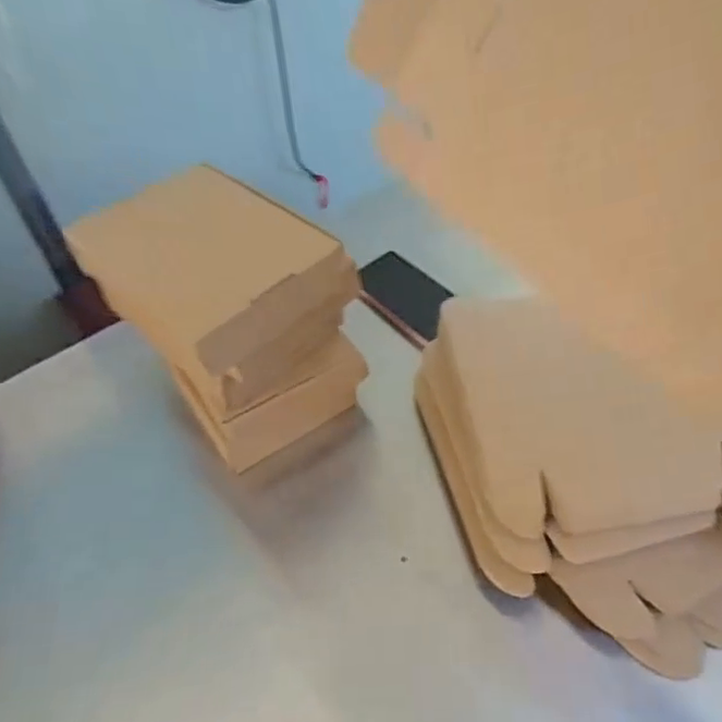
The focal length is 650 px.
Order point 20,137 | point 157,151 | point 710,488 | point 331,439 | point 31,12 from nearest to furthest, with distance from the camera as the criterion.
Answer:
point 710,488
point 331,439
point 31,12
point 20,137
point 157,151

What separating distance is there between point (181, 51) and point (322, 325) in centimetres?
90.8

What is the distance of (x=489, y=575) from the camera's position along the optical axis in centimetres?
52.5

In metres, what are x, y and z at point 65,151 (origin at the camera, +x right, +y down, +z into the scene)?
(-0.541, -0.384, 1.186)

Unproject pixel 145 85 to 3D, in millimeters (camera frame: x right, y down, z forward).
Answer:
(-410, -525, 1223)

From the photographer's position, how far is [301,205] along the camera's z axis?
1.556 meters

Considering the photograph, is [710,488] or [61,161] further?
[61,161]

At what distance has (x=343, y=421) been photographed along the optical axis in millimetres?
676

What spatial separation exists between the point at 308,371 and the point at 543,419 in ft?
0.690

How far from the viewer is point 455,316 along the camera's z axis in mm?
592

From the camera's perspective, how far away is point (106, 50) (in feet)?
3.737

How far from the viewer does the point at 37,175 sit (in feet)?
3.887

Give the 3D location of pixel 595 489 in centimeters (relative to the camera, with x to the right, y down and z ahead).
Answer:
(18.0, 9.9, 49.7)

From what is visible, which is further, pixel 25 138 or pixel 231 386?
pixel 25 138

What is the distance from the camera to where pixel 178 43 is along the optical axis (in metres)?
1.208

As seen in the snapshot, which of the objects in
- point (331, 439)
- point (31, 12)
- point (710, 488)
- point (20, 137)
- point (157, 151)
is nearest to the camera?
point (710, 488)

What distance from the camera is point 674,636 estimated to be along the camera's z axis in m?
0.488

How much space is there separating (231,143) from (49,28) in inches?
16.16

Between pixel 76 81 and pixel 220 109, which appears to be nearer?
pixel 76 81

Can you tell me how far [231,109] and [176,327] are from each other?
89.8 cm

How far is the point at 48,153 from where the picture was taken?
1.167 metres

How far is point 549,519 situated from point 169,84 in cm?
112.2

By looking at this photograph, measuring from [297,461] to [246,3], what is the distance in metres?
0.957
